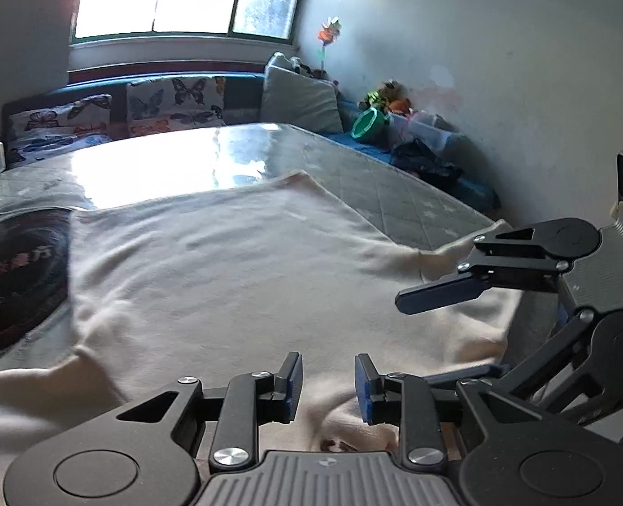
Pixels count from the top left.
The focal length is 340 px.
How far apart are the spot at pixel 349,59 and the spot at pixel 560,367 in real space, point to point? No need to be exact.
Answer:
About 9 feet apart.
which is deeper the spot at pixel 560,367 or the spot at pixel 211,383
Answer:
The spot at pixel 211,383, it's more distant.
What depth does the camera see the spot at pixel 271,119 at? No need to be exact.
Answer:
7 feet or so.
Give an estimate of the distance between the spot at pixel 116,137 and the spot at pixel 262,266. No need to be exact.
Answer:
6 feet or so.
what's the real distance the spot at pixel 271,119 to the spot at pixel 211,383
No need to be exact.
Answer:
The distance is about 7 feet.
What's the camera depth reading for the spot at pixel 520,93? No need to be exact.
Answer:
5 feet, roughly.
What's the depth to the spot at pixel 116,137? No need to be exact.
Answer:
It's roughly 5 feet from the lens.
Identify whichever of the spot at pixel 262,266 and the spot at pixel 349,59 lies farther from the camera.
Answer:
My answer is the spot at pixel 349,59.
